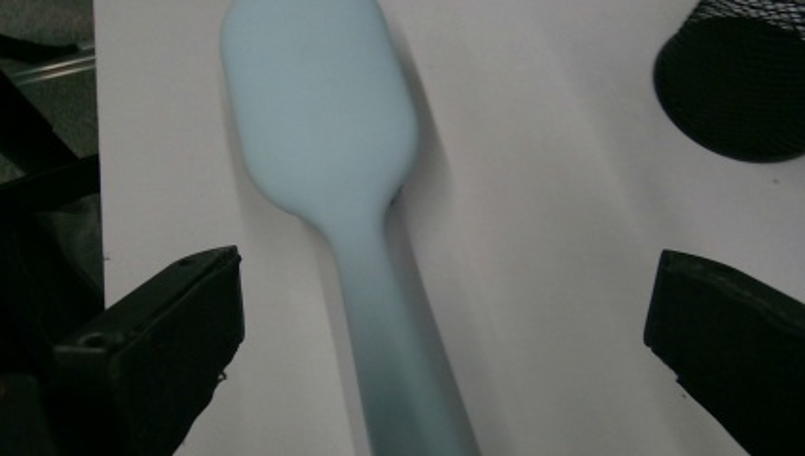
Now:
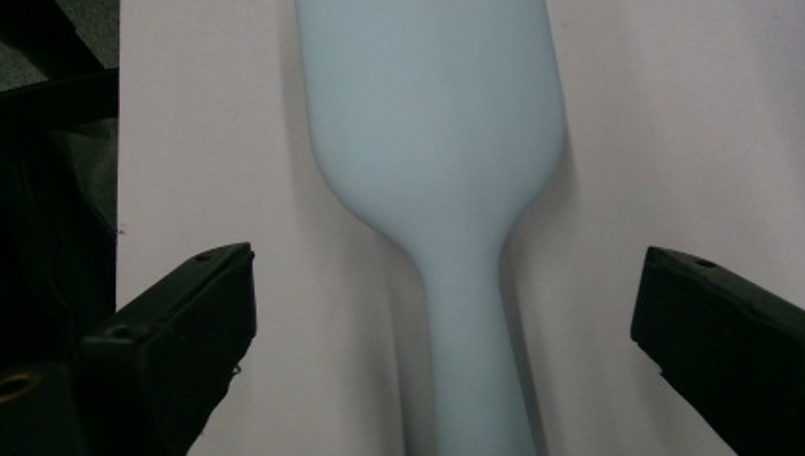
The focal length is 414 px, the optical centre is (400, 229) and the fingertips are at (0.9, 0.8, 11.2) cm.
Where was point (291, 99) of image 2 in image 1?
[233, 141]
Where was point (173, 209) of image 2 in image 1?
[148, 235]
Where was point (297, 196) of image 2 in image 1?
[242, 210]
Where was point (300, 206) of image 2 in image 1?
[245, 217]
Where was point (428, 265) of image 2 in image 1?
[332, 233]
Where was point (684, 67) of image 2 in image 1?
[520, 89]
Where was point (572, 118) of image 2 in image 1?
[445, 137]
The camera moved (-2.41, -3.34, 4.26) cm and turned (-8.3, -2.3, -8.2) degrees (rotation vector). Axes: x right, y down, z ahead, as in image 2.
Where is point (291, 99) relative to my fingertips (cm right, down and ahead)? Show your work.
In image 1: (233, 141)
Lens distortion: small
Without the rotation = (233, 141) rotated by (8.3, 2.3, 8.2) degrees = (264, 55)
Parallax in y = 55 − 99 = -44 px
Pixels from centre = 55 − 229 = -174 px
Depth = (focal length × move down − pixels from centre × move ahead) / parallax = (414 × (-3.34) − (-174) × 4.26) / (-44) = (-1382.76 − (-741.24)) / (-44) = -641.52 / (-44) = 14.6 cm
Right of the camera = (x − centre x) × depth / focal length = (291 − 400) × 14.6 / 414 = -3.8 cm
Down from the camera = (y − centre y) × depth / focal length = (99 − 229) × 14.6 / 414 = -4.6 cm
From the fingertips = (right, down, depth) − fingertips = (-3.8, -4.6, 14.6) − (0.9, 0.8, 11.2) = (-4.7, -5.4, 3.4) cm
Would closing now pinch that exact spot? no
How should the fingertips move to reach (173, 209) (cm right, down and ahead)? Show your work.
In image 1: (148, 235)
Lens distortion: small
Without the rotation = (148, 235) rotated by (8.3, 2.3, 8.2) degrees = (173, 141)
Parallax in y = 141 − 209 = -68 px
Pixels from centre = 141 − 229 = -88 px
Depth = (focal length × move down − pixels from centre × move ahead) / parallax = (414 × (-3.34) − (-88) × 4.26) / (-68) = (-1382.76 − (-374.88)) / (-68) = -1007.88 / (-68) = 14.8 cm
Right of the camera = (x − centre x) × depth / focal length = (173 − 400) × 14.8 / 414 = -8.1 cm
Down from the camera = (y − centre y) × depth / focal length = (209 − 229) × 14.8 / 414 = -0.7 cm
From the fingertips = (right, down, depth) − fingertips = (-8.1, -0.7, 14.8) − (0.9, 0.8, 11.2) = (-9.0, -1.5, 3.6) cm
Would closing now pinch that exact spot? no
